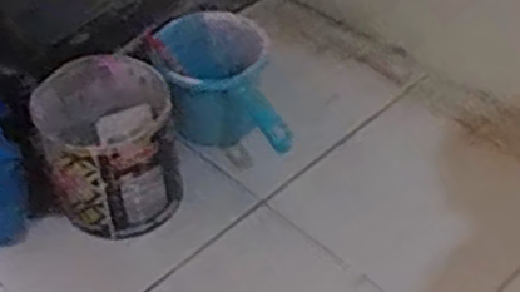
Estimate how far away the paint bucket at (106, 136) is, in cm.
90.3
